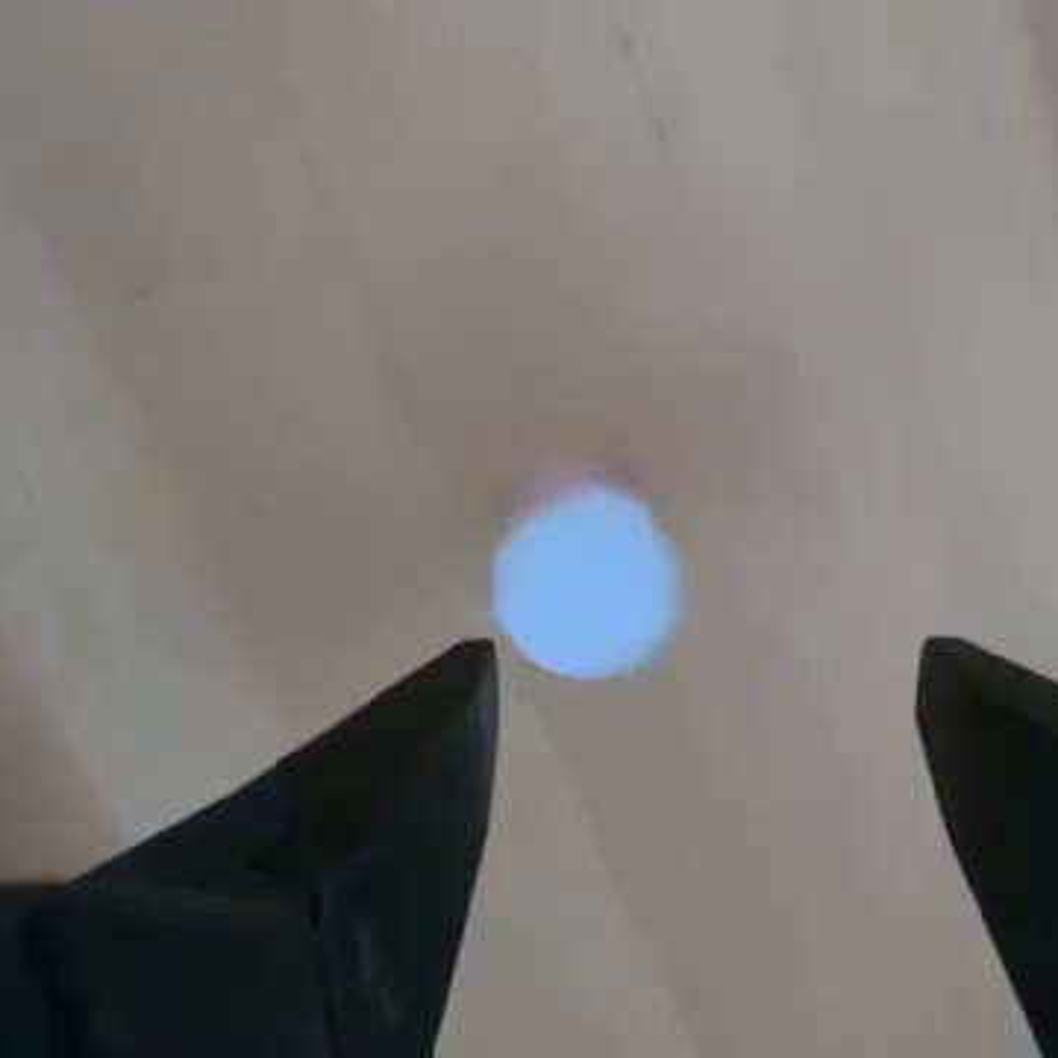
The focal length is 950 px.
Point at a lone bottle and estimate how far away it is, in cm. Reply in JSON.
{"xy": [589, 586], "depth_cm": 13.3}
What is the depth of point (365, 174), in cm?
17.6
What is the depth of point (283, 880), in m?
0.062
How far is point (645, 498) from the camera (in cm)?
19.3
